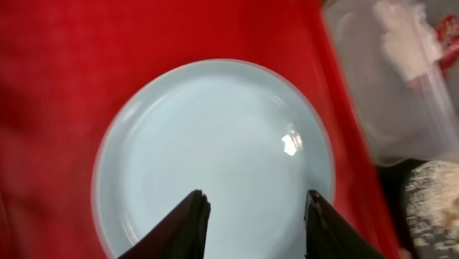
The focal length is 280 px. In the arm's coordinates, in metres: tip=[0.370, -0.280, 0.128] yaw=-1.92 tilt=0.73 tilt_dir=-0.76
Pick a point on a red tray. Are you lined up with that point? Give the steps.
Red tray: at (102, 18)
Going straight down, the gripper lands at: (198, 180)
Offset right in the picture ≈ -0.081 m
Offset up in the picture ≈ 0.123 m
Picture right, in the arm's axes = (cos(yaw), sin(yaw)) = (cos(-1.92), sin(-1.92)) = (-0.342, -0.940)
Picture up, in the arm's axes = (-sin(yaw), cos(yaw)) = (0.940, -0.342)
Move = offset right · picture right + offset up · picture up = -0.081 · (-0.342, -0.940) + 0.123 · (0.940, -0.342) = (0.143, 0.034) m
Goal = tip + move = (0.370, -0.280) + (0.143, 0.034) = (0.513, -0.246) m
Length of the move = √(0.143² + 0.034²) = 0.147 m
Lined up (within 0.02 m)? 0.147 ≥ 0.02, so no
